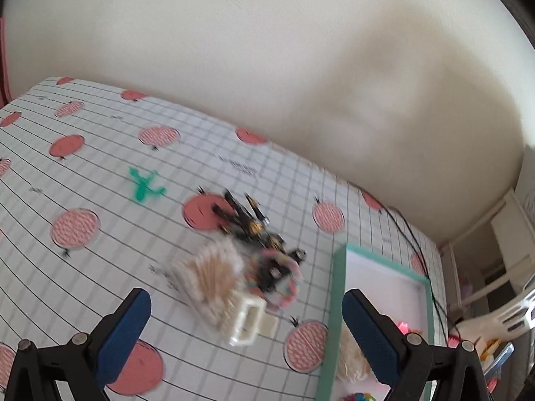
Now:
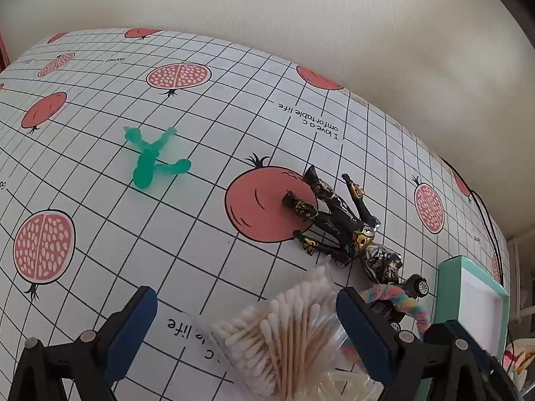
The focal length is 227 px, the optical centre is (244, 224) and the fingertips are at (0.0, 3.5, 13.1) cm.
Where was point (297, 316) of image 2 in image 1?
[213, 256]
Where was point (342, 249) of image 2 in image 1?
[244, 233]
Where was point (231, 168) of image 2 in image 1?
[187, 194]
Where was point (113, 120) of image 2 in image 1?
[120, 162]
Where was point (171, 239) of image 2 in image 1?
[153, 227]
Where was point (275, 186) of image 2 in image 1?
[210, 203]
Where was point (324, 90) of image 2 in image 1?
[253, 145]
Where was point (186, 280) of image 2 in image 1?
[161, 247]
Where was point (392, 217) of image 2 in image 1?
[290, 222]
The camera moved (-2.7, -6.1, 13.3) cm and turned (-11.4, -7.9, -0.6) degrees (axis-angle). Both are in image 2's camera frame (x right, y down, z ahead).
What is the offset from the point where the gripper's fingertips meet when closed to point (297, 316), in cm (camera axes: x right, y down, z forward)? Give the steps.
In image 1: (213, 256)
Lens distortion: small
With the camera's turn undone = (213, 256) rotated by (11.4, 7.9, 0.6) degrees = (245, 210)
Shift in y = 210 - 316 = -106 px
Pixels from centre = 210 - 224 = -14 px
Depth = (focal length * move down - pixels from centre * move ahead) / shift = (227 * (-6.1) - (-14) * 13.3) / (-106) = (-1384.7 - (-186.2)) / (-106) = -1198.5 / (-106) = 11.3 cm
Right of the camera ~ 2.8 cm
Down from the camera ~ 4.9 cm
Offset = (right, down, depth) - fingertips = (2.8, 4.9, 11.3) - (0.0, 3.5, 13.1) = (2.8, 1.4, -1.8) cm
Between the fingers? maybe
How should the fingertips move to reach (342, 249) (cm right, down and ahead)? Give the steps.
In image 1: (244, 233)
Lens distortion: too large to triangulate
Depth ~ 14.5 cm
Right of the camera ~ 6.7 cm
Down from the camera ~ 1.7 cm
Offset = (right, down, depth) - fingertips = (6.7, 1.7, 14.5) - (0.0, 3.5, 13.1) = (6.7, -1.8, 1.4) cm
Between the fingers? no
